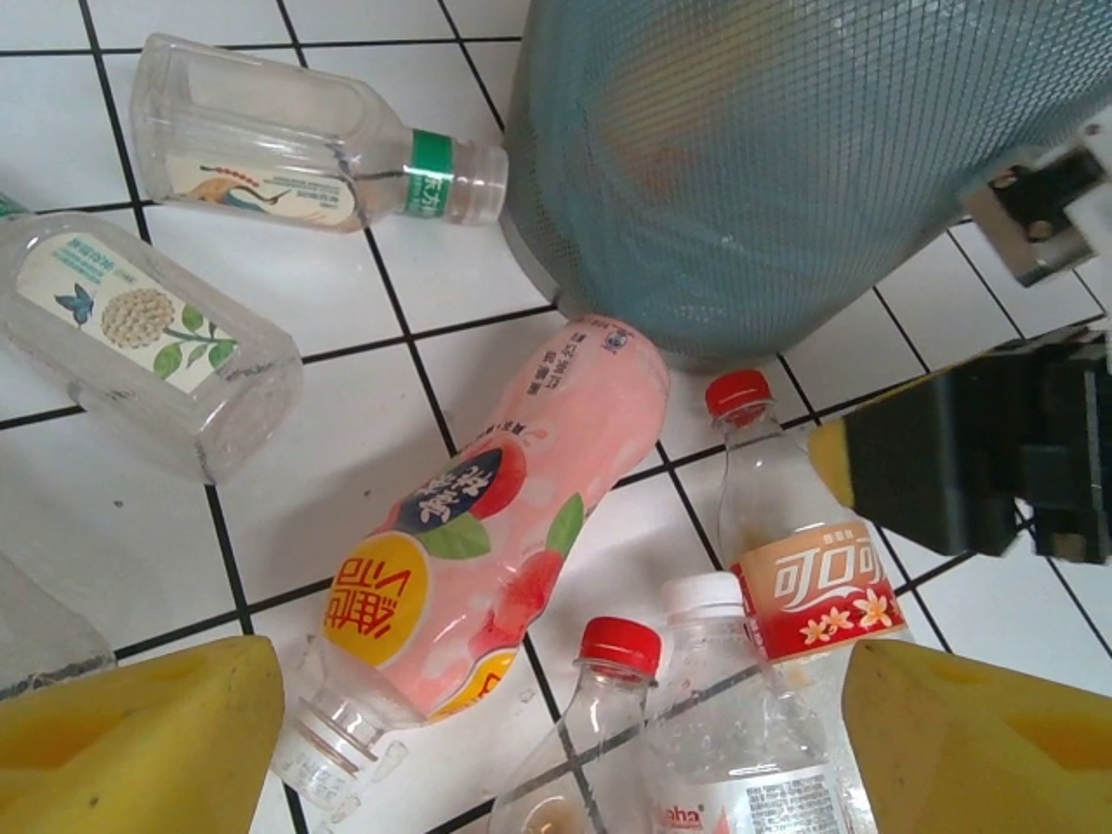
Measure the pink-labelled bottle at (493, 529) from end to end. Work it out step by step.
Real size ≈ 20.0 cm
Edge pixels: (293, 786), (642, 338)
Size in pixels = √((642 − 293)² + (786 − 338)²) = 568 px
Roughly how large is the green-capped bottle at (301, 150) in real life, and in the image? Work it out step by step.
Real size ≈ 16.4 cm
Edge pixels: (130, 110), (502, 197)
Size in pixels = √((502 − 130)² + (197 − 110)²) = 382 px
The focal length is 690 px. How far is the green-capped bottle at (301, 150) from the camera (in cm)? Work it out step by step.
Distance from the camera = focal length × real size / size in pixels = 690 × 16.4 / 382 = 29.6 cm
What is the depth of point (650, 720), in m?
0.257
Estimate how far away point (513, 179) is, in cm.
35.2
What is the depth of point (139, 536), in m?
0.261
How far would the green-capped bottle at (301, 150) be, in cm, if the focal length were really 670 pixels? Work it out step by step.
Distance from the camera = focal length × real size / size in pixels = 670 × 16.4 / 382 = 28.8 cm
